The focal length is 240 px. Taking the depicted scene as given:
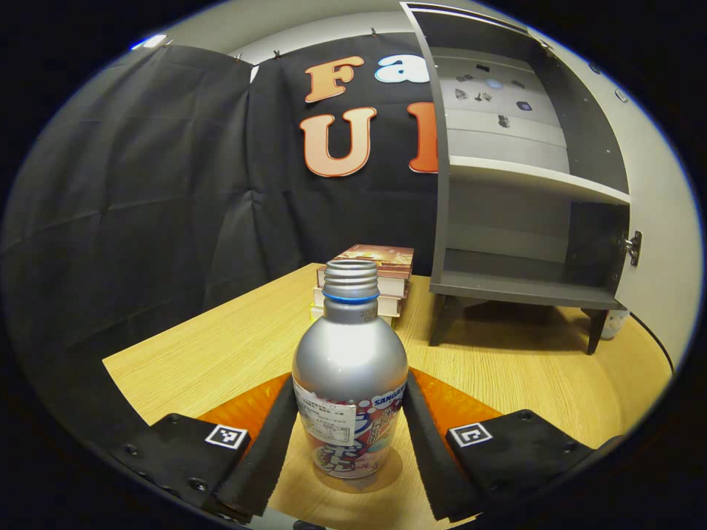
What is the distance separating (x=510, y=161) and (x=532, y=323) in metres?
0.442

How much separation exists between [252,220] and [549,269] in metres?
1.004

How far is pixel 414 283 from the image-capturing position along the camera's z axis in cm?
63.0

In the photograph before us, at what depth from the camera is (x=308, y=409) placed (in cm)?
9.9

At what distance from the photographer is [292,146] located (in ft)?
2.668

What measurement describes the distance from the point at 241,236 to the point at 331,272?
2.897 ft

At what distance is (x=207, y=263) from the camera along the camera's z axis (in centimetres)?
74.4

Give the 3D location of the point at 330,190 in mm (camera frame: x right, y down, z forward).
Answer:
(-82, -303, 799)

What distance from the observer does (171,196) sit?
0.588 metres

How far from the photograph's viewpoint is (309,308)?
491 mm

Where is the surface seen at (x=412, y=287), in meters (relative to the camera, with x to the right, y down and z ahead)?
(0.157, 0.067, 0.606)

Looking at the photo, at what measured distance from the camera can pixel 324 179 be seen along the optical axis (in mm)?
794

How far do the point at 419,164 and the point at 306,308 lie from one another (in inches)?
22.67

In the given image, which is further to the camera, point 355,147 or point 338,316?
point 355,147

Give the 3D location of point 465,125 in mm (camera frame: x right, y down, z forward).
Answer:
(292, -410, 456)

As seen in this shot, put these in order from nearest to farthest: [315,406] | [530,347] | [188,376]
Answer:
1. [315,406]
2. [188,376]
3. [530,347]

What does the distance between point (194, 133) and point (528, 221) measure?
3.623ft

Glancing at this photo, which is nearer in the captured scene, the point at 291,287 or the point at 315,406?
the point at 315,406

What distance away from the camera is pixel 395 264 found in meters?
0.436

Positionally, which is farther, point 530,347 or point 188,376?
point 530,347

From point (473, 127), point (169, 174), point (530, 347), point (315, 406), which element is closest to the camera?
point (315, 406)

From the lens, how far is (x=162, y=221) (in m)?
0.574

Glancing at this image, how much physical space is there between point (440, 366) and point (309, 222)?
0.732 m
